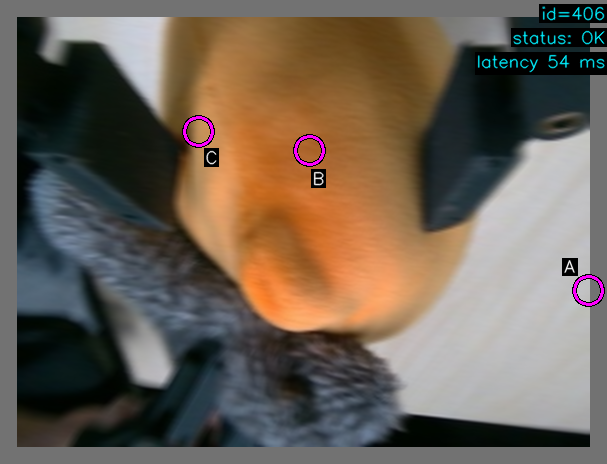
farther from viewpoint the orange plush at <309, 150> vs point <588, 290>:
point <588, 290>
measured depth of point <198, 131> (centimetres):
8.7
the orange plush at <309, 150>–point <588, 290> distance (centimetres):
29.1
